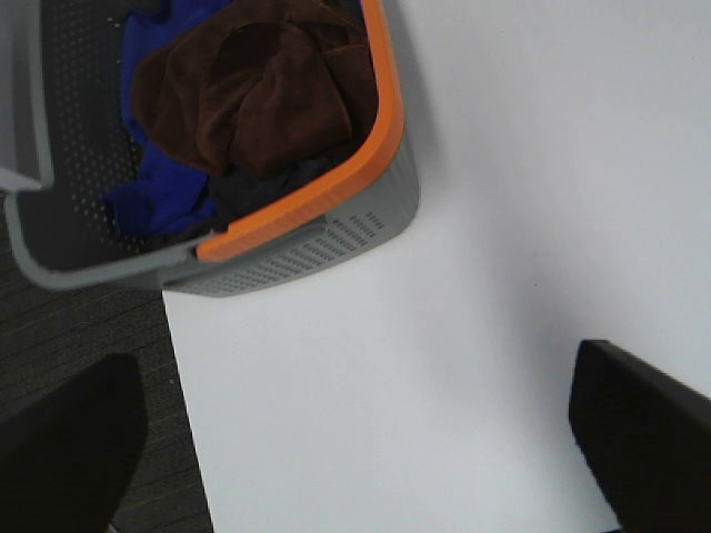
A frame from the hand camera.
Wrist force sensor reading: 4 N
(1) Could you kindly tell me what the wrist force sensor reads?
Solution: 4 N
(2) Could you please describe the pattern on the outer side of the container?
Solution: It has rows of small slots or holes.
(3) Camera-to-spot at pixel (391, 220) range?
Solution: 0.429 meters
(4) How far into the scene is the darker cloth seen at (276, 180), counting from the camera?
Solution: 0.433 meters
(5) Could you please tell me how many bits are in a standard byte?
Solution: Eight bits
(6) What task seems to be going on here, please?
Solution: Possibly handling laundry
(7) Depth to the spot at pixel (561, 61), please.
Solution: 0.481 meters
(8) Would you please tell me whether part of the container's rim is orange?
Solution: Yes, part of the rim is orange.
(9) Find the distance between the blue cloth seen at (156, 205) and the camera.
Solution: 0.472 meters
